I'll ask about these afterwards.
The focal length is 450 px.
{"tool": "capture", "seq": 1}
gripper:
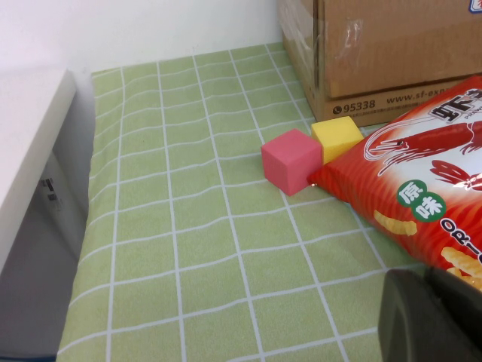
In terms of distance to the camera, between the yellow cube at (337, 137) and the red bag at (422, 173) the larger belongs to the yellow cube.
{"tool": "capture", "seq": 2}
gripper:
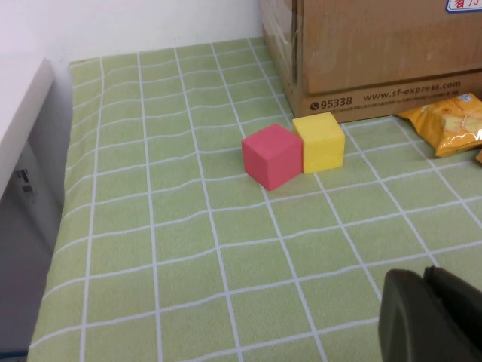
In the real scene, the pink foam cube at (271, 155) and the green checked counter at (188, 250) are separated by 4.0 in, point to point.
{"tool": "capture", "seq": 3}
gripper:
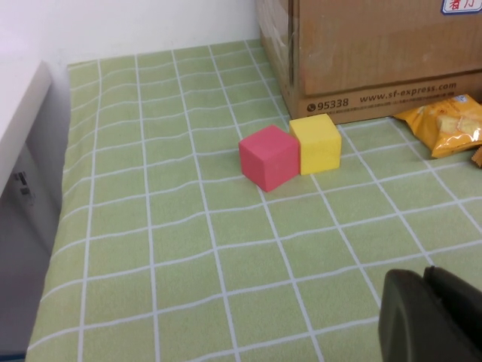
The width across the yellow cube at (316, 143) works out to 1.4 in.
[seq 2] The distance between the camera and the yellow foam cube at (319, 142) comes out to 15.2 in.
